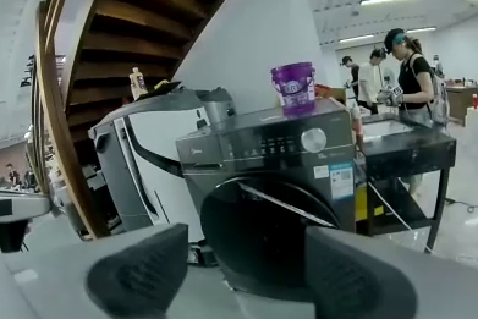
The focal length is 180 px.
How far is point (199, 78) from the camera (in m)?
2.038
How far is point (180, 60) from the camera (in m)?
2.044
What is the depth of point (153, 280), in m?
0.060
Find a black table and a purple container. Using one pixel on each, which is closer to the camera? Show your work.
Black table: at (411, 153), depth ≈ 70.3 cm
Purple container: at (292, 86), depth ≈ 63.7 cm
Depths: 63.7 < 70.3
Answer: purple container
